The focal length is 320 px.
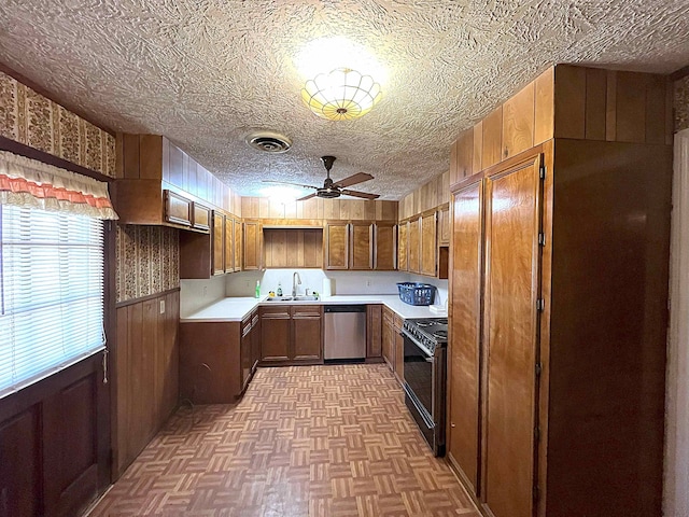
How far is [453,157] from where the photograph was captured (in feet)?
7.52

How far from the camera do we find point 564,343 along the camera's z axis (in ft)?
4.59

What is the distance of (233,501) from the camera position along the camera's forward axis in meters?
1.98

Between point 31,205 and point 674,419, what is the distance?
3.07 m

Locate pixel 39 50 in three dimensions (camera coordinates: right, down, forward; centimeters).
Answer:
(-122, -83, 127)

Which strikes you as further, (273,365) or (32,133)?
(273,365)

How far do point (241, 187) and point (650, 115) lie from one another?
3682mm

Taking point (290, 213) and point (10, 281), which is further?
point (290, 213)

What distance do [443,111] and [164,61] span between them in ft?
4.59

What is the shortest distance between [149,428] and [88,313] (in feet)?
3.96

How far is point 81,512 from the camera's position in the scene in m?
1.88

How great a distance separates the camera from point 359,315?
4391 millimetres

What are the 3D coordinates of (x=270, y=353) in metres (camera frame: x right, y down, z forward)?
(-0.99, 1.29, 4.30)

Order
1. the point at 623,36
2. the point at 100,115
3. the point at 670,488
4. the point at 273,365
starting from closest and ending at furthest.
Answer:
1. the point at 623,36
2. the point at 670,488
3. the point at 100,115
4. the point at 273,365

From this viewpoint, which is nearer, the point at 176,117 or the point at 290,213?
the point at 176,117

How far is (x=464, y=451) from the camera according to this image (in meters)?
2.11

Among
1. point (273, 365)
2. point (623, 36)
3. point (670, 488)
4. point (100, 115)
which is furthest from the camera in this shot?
point (273, 365)

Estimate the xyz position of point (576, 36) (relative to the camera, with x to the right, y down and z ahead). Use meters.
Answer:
(0.86, -0.82, 1.18)

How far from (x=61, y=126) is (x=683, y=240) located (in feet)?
10.1

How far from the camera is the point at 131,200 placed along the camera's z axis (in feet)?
7.09

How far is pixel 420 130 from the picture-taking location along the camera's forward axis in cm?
211

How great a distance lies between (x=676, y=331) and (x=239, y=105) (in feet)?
7.79

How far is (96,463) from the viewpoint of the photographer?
204 centimetres
